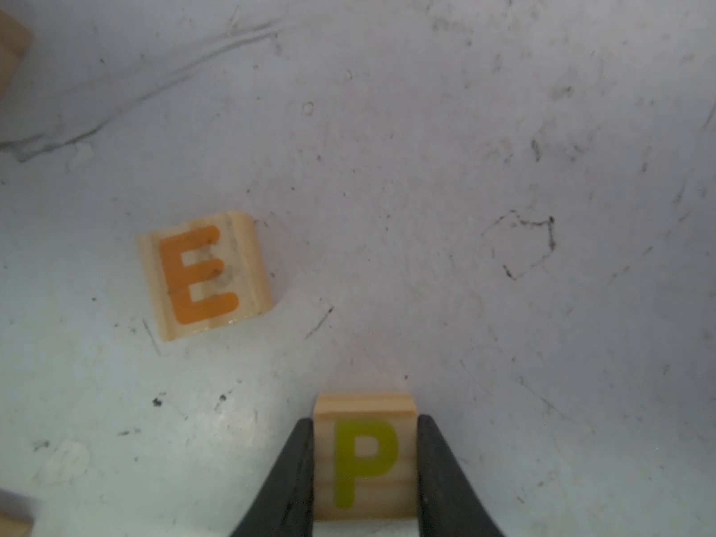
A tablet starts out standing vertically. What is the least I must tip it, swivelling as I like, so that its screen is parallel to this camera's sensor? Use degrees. About 88 degrees.
